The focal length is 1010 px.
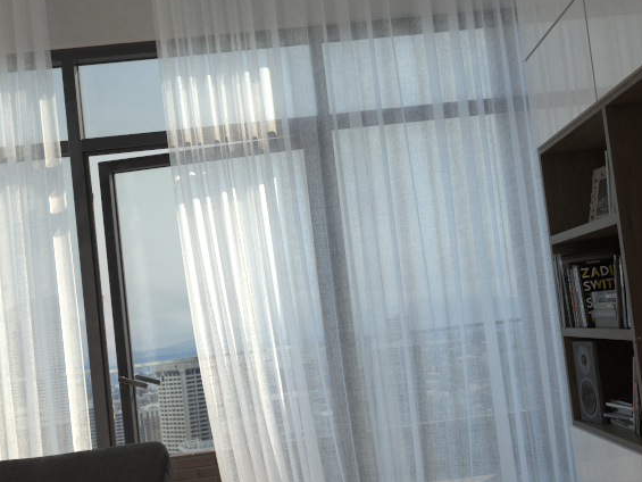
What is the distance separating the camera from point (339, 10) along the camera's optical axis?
15.4 ft

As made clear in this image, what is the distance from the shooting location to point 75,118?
489 centimetres

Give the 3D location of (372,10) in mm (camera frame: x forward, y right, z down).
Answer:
(4830, 247, -1105)

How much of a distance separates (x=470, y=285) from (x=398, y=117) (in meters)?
0.86

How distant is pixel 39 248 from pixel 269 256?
102 centimetres

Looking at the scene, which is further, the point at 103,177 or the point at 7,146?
the point at 103,177

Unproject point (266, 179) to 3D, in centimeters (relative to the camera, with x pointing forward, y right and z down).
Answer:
(460, -24, -28)

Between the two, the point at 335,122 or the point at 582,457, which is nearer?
the point at 582,457

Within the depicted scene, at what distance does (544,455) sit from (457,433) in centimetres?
43

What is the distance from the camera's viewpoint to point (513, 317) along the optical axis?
4716mm

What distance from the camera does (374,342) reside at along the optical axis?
4.66m

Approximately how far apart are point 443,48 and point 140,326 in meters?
2.01

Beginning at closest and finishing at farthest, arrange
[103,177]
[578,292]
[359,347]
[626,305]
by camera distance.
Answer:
[626,305], [578,292], [359,347], [103,177]

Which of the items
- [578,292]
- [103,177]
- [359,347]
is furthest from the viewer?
[103,177]

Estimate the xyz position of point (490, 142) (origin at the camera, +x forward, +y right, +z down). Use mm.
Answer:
(4780, 811, -471)

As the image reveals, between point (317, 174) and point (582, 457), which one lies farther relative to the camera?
point (317, 174)

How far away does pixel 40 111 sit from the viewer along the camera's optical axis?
467 centimetres

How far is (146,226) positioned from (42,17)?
1095 millimetres

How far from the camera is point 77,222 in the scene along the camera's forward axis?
15.9 ft

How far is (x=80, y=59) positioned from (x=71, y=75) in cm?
9

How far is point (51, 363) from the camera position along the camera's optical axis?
4.56 m

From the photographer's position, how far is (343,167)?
4740 millimetres

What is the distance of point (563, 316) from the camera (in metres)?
4.18
